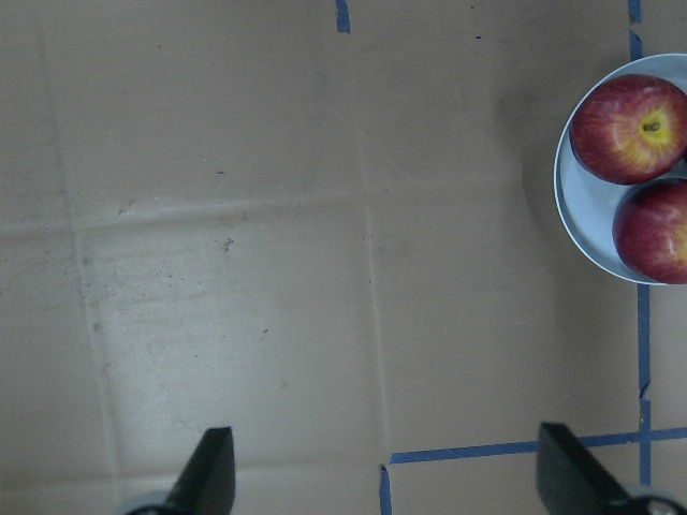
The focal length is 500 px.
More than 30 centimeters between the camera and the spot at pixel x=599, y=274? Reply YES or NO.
YES
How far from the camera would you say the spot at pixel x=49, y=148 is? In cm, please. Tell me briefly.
Roughly 41.7 centimeters.
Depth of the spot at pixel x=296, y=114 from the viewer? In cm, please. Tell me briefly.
41.2 centimeters.
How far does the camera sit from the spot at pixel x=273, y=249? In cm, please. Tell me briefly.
Maybe 42.7 centimeters.
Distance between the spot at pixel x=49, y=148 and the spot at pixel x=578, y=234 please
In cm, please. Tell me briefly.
About 44.6 centimeters, straight-line.
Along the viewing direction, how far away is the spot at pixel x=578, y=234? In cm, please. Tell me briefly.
About 41.0 centimeters from the camera.
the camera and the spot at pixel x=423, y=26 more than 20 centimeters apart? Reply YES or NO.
YES
